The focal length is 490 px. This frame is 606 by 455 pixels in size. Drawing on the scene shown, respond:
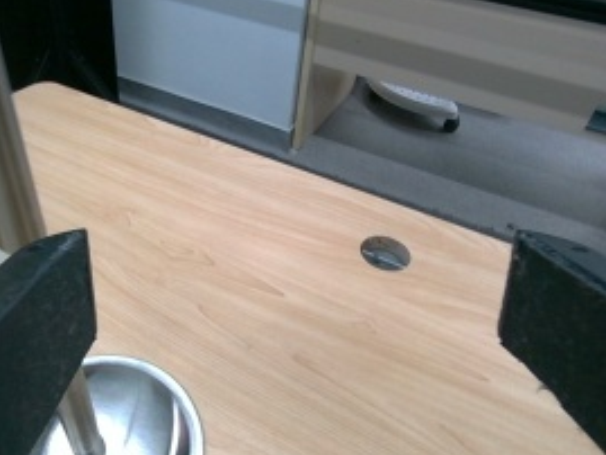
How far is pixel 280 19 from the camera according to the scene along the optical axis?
144.8 centimetres

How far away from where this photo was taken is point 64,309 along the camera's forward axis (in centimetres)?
8.1

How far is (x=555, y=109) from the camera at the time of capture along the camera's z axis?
4.538ft

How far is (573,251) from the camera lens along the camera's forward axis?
0.088 meters

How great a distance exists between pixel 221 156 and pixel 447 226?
27.1 centimetres

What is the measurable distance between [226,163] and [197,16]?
1.152 m

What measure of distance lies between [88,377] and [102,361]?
0.014m

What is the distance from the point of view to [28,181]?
171mm

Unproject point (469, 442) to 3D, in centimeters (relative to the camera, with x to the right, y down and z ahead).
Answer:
(11.6, 15.1, 35.7)

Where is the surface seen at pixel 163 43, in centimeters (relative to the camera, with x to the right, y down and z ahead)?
(-48.0, -63.2, 163.3)

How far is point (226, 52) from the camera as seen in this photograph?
1.574 meters

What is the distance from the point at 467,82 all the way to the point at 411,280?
1.110 meters

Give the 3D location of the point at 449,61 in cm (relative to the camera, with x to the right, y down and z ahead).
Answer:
(40.4, -46.2, 139.9)

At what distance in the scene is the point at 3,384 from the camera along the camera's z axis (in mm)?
63

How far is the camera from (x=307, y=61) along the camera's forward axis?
151.9cm

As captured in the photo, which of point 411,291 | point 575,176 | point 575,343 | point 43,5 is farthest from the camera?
point 575,176

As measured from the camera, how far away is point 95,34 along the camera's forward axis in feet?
4.536

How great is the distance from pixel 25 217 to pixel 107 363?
0.693ft

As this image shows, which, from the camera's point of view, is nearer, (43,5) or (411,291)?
(411,291)

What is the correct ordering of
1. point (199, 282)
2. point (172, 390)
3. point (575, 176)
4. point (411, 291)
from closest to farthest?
1. point (172, 390)
2. point (199, 282)
3. point (411, 291)
4. point (575, 176)

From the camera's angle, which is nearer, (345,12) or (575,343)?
(575,343)

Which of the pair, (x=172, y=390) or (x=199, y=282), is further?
(x=199, y=282)

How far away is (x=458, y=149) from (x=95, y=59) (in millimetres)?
1305
